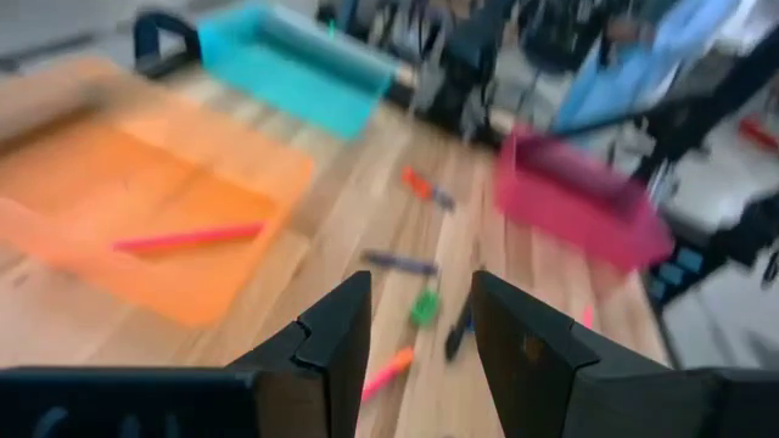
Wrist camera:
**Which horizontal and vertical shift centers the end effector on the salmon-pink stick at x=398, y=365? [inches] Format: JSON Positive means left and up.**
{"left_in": 0.2, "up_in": -7.0}

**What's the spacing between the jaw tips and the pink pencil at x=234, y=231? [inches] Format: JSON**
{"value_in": 12.5}

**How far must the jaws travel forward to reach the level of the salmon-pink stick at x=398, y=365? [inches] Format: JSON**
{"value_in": 7.2}

